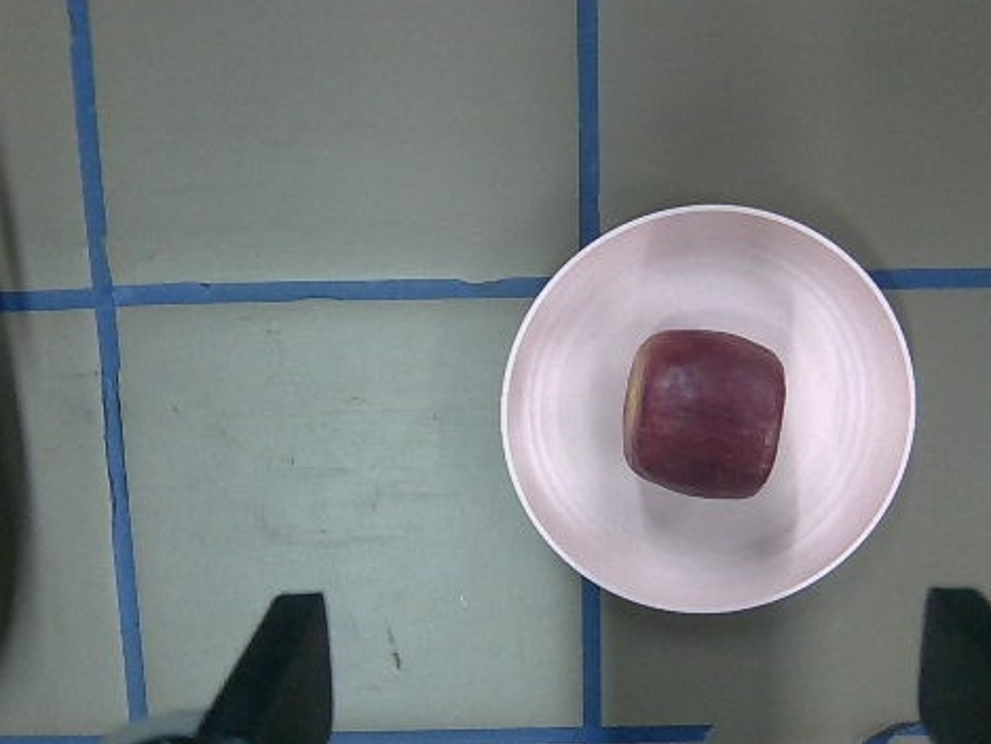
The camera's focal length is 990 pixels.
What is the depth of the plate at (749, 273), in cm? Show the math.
Actual size ≈ 19.6 cm
Opposite edges: (501, 408), (913, 408)
Size in pixels = 913 - 501 = 412 px
Depth = focal length * actual size / size in pixels = 990 * 19.6 / 412 = 47.1 cm
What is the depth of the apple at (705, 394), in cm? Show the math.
Actual size ≈ 7.1 cm
Opposite edges: (689, 493), (716, 332)
Size in pixels = sqrt((716 - 689)^2 + (493 - 332)^2) = 163 px
Depth = focal length * actual size / size in pixels = 990 * 7.1 / 163 = 43.1 cm
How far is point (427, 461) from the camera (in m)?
0.499
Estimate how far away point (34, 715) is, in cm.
51.8
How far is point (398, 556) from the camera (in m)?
0.507
